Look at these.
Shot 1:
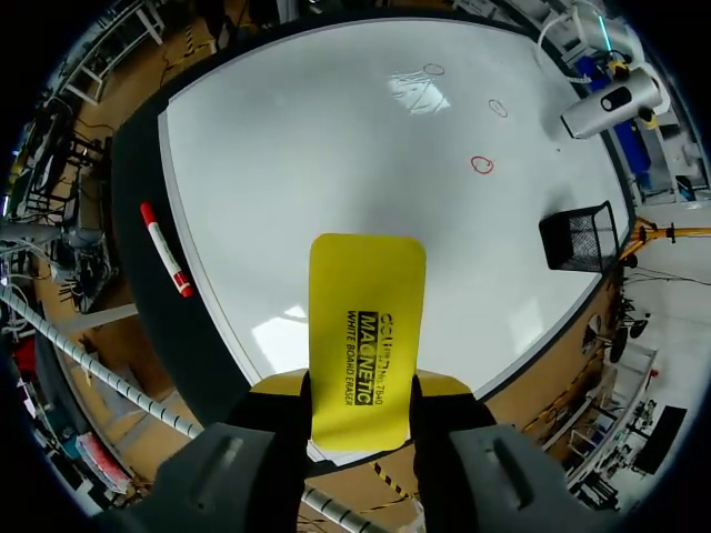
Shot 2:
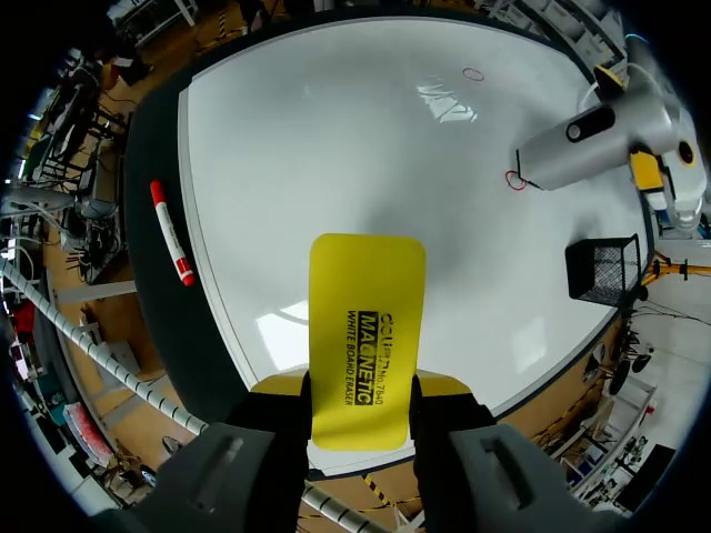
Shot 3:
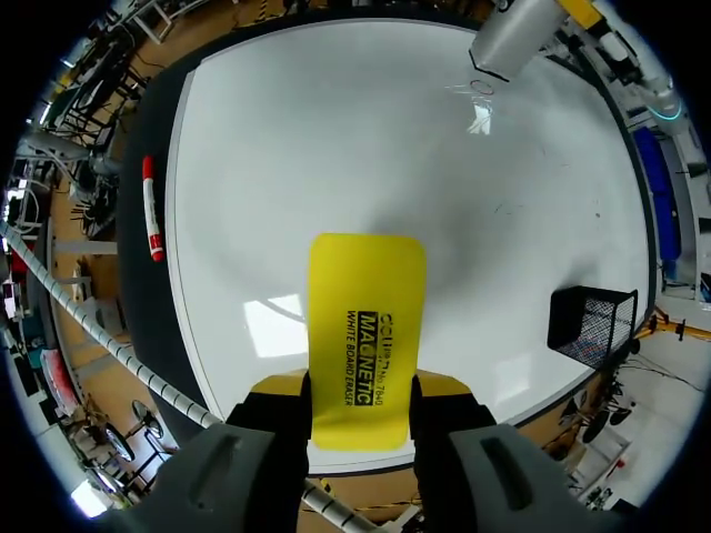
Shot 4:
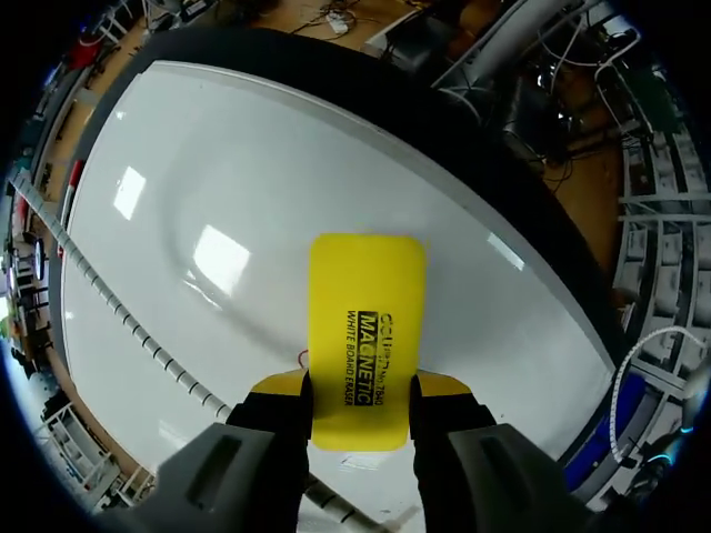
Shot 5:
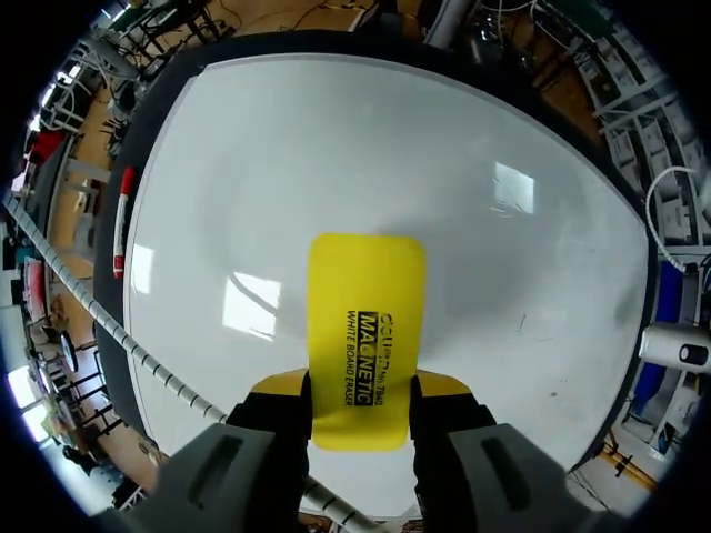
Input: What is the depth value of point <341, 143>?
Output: Looks like 0.180 m.
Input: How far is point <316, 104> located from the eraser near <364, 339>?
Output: About 0.209 m, straight-line.
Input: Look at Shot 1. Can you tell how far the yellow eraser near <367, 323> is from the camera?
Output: It's 0.095 m away.
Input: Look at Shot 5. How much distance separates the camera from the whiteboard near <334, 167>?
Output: 0.181 m.
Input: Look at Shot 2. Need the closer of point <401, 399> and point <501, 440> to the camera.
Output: point <501, 440>
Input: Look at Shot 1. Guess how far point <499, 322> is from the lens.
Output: Point <499, 322> sits about 0.248 m away.
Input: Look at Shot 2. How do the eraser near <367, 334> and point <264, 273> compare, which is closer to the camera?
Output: Going with the eraser near <367, 334>.
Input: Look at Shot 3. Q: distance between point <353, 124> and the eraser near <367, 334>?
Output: 0.192 m
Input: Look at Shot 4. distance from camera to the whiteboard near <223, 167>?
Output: Looks like 0.132 m.
